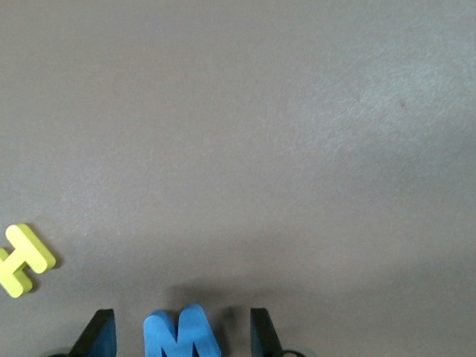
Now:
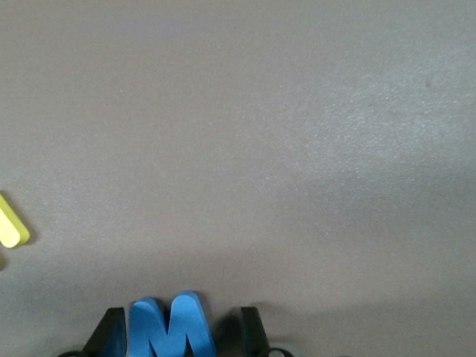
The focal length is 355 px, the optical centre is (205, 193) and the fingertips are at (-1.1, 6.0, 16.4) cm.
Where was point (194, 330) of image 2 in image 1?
[200, 336]
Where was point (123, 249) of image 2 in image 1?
[135, 269]
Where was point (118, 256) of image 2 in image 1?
[131, 274]
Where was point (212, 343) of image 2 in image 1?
[217, 347]
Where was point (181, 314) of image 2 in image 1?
[188, 323]
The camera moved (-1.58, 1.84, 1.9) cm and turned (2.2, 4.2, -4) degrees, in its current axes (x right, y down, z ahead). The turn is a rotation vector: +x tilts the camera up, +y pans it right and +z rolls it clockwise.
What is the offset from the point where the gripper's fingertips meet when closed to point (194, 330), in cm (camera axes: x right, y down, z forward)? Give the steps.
Same point in image 1: (200, 336)
Lens distortion: small
Without the rotation = (200, 336) rotated by (-2.2, -4.2, 4) degrees = (163, 351)
Parallax in x = 163 - 194 = -31 px
Pixels from centre = 163 - 205 = -42 px
Depth = (focal length · move right - pixels from centre · move ahead) / parallax = (355 · (-1.58) - (-42) · 1.9) / (-31) = (-560.9 - (-79.8)) / (-31) = -481.1 / (-31) = 15.5 cm
Right of the camera = (x - centre x) · depth / focal length = (194 - 205) · 15.5 / 355 = -0.5 cm
Down from the camera = (y - centre y) · depth / focal length = (330 - 193) · 15.5 / 355 = 6.0 cm
From the fingertips = (right, down, depth) - fingertips = (-0.5, 6.0, 15.5) - (-1.1, 6.0, 16.4) = (0.6, 0.0, -0.9) cm
Would closing now pinch that exact spot? yes
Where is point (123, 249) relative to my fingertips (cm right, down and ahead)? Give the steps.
Same point in image 1: (135, 269)
Lens distortion: small
Without the rotation = (135, 269) rotated by (-2.2, -4.2, 4) degrees = (101, 279)
Parallax in y = 279 - 249 = 30 px
Pixels from centre = 279 - 193 = 86 px
Depth = (focal length · move down - pixels from centre · move ahead) / parallax = (355 · 1.84 - 86 · 1.9) / 30 = (653.2 - 163.4) / 30 = 489.8 / 30 = 16.3 cm
Right of the camera = (x - centre x) · depth / focal length = (123 - 205) · 16.3 / 355 = -3.8 cm
Down from the camera = (y - centre y) · depth / focal length = (249 - 193) · 16.3 / 355 = 2.6 cm
From the fingertips = (right, down, depth) - fingertips = (-3.8, 2.6, 16.3) - (-1.1, 6.0, 16.4) = (-2.7, -3.4, -0.1) cm
Would closing now pinch that exact spot? no
